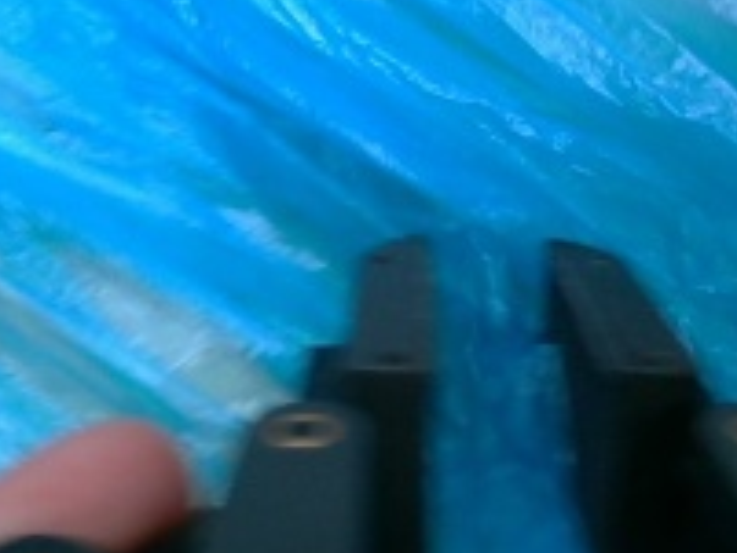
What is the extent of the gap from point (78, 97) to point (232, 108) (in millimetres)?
27

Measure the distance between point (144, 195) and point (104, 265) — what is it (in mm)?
13

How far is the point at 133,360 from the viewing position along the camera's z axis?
0.413 ft

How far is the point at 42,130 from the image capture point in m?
0.14

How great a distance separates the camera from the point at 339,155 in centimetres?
13.5

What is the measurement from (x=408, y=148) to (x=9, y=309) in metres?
0.07

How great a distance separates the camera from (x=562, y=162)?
0.459ft

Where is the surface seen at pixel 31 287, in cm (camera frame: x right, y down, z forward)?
(-5.3, 0.2, 13.0)

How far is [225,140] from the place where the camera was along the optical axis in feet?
0.45

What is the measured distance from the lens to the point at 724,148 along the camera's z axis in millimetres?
137

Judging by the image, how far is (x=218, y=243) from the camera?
0.13 m

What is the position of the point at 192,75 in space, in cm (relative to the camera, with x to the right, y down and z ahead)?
(-3.1, -3.5, 14.1)

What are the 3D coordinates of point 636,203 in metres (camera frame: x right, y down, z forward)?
(0.047, -0.013, 0.138)

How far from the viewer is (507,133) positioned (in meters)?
0.14

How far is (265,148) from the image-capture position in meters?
0.14

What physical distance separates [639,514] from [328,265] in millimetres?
67
